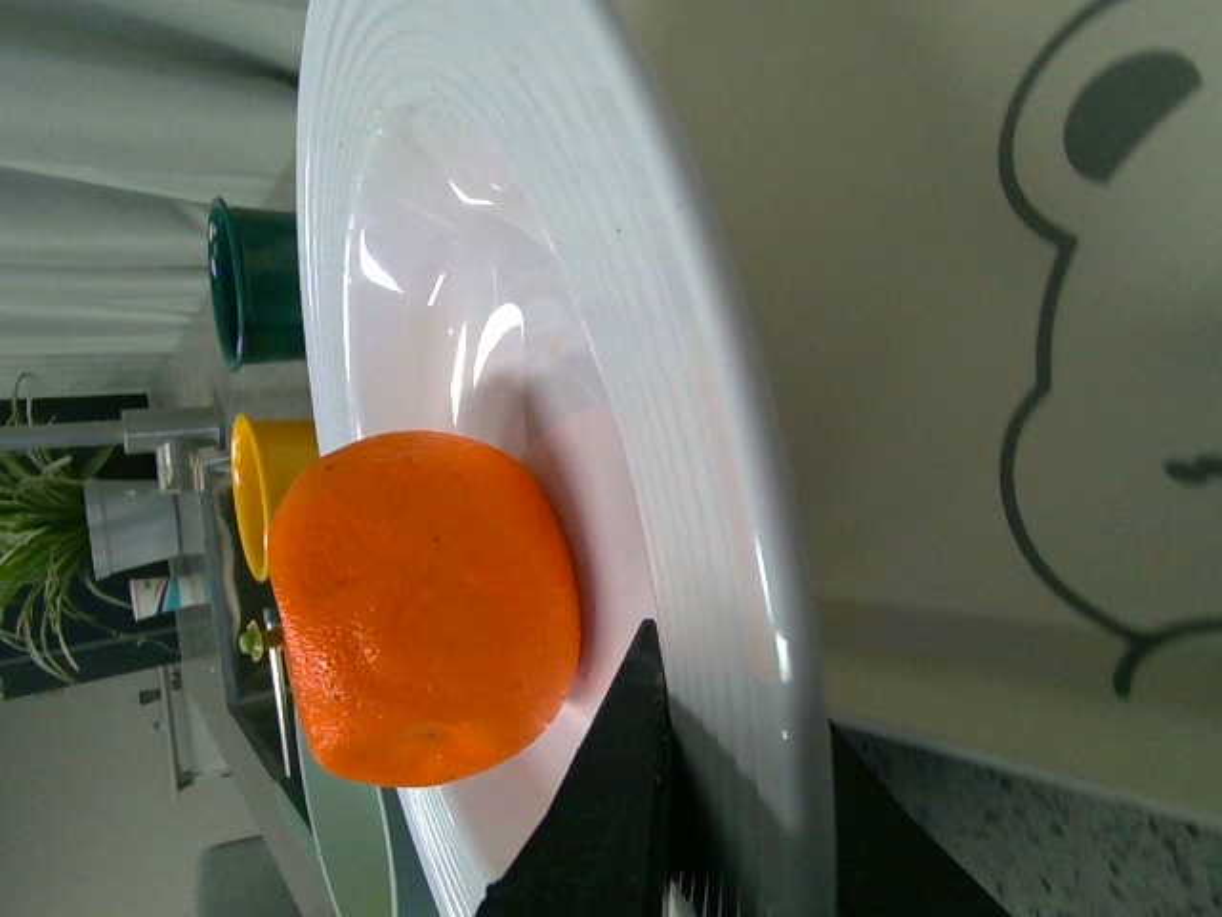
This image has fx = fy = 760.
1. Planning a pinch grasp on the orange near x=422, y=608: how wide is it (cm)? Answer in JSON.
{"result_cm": 5.4}
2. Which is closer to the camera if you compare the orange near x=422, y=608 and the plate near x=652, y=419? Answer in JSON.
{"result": "plate"}
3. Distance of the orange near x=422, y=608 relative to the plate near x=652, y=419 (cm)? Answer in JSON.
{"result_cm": 7.9}
